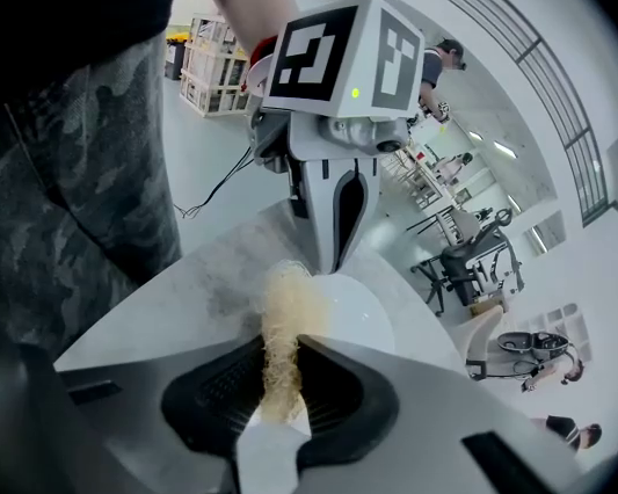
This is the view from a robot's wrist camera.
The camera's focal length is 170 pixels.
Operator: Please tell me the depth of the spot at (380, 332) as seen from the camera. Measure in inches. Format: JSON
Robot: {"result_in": 7.3}
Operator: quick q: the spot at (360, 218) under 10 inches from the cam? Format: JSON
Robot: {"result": true}
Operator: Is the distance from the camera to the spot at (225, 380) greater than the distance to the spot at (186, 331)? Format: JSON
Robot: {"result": false}
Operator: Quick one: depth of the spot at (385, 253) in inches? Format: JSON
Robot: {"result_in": 65.6}
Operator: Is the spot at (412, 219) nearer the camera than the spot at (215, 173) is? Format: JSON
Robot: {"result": false}
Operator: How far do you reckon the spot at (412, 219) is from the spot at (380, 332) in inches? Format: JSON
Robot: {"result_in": 107.0}
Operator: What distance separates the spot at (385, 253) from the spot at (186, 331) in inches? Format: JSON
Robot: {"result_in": 69.8}
